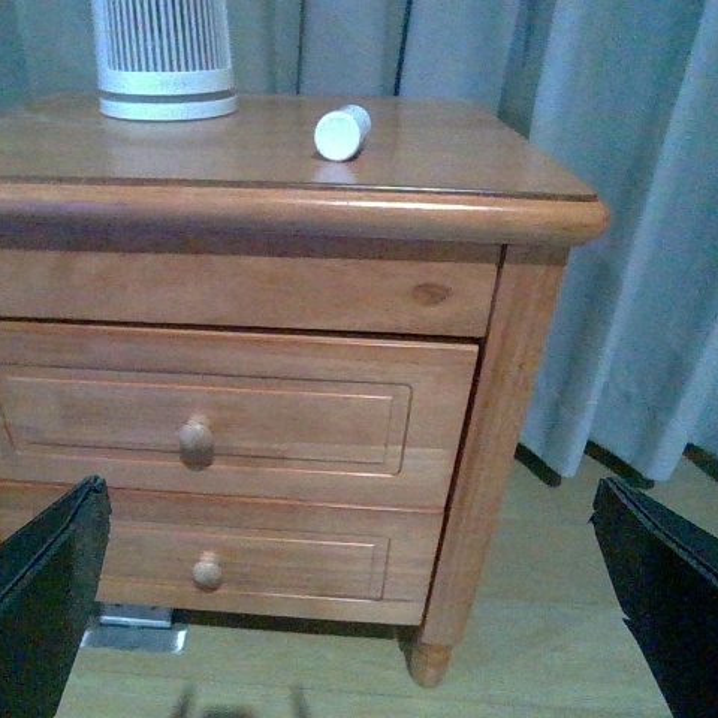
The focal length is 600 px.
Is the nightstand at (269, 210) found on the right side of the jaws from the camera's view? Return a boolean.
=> False
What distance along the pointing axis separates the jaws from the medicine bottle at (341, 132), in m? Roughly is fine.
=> About 0.33 meters along the axis.
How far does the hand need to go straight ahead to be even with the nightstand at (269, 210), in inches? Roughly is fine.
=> Roughly 10 inches.
